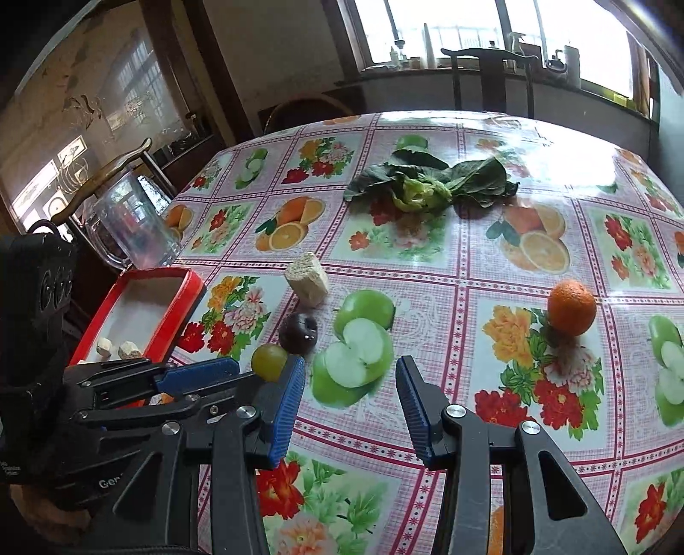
Taking depth into account, the beige chunk @ x=307, y=278 and the dark fruit @ x=298, y=332 are 39 mm apart.
A grasp on the beige chunk @ x=307, y=278 requires a jaw opening of about 26 mm.
The image puts the dark fruit @ x=298, y=332 at a depth of 159 mm.
The distance between the lens and the beige chunk @ x=307, y=278 is 177 mm.
